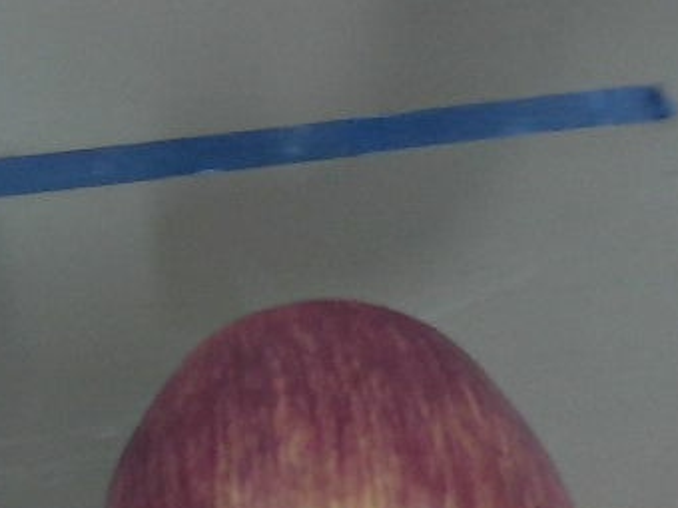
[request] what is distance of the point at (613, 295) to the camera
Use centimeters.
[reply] 27.9
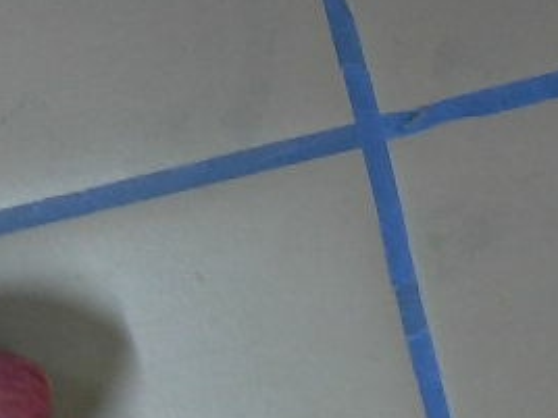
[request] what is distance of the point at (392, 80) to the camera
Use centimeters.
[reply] 37.3
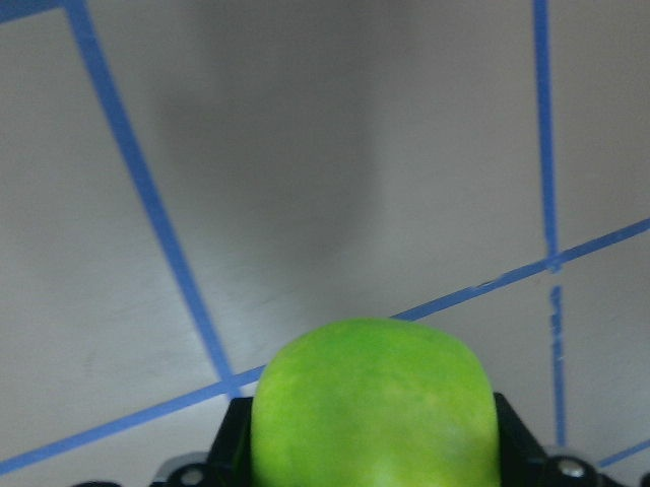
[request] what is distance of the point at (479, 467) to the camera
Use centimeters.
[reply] 12.4
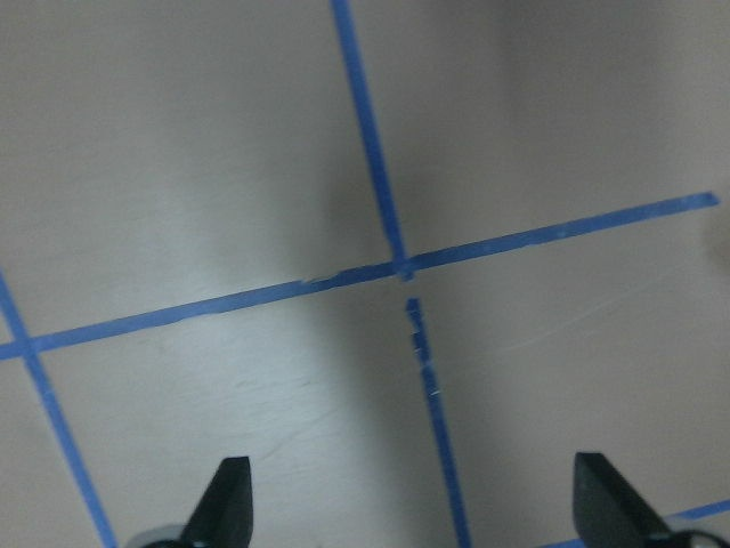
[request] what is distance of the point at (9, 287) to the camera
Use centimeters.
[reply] 30.8
